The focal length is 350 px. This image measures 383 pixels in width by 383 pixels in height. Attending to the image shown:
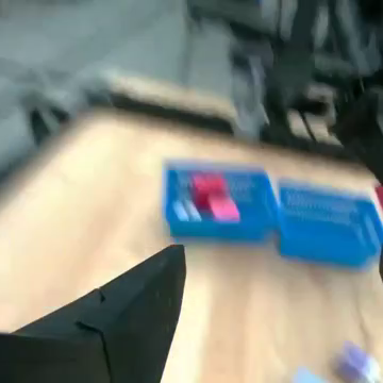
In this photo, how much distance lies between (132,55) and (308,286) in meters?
3.228

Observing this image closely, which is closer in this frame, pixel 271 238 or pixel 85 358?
pixel 85 358

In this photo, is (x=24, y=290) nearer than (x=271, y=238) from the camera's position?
Yes

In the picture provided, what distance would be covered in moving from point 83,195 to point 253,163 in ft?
0.977

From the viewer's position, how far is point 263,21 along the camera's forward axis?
95.7cm

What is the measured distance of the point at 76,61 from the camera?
9.928ft

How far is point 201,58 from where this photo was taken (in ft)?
8.824

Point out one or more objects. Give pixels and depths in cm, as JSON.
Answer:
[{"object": "tray", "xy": [327, 219], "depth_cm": 52.1}]

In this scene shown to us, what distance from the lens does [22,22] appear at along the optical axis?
3556 mm

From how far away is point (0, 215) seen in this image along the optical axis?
479 millimetres

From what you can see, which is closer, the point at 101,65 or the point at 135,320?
the point at 135,320

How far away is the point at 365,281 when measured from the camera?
0.441 m

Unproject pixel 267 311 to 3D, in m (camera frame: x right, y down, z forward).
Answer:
(0.090, 0.142, 0.397)

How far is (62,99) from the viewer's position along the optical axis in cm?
67.7

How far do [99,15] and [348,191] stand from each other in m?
4.211

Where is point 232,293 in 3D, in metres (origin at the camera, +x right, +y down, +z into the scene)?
(0.050, 0.124, 0.413)

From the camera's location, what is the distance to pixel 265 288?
1.381 feet

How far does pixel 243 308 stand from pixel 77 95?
1.769 feet
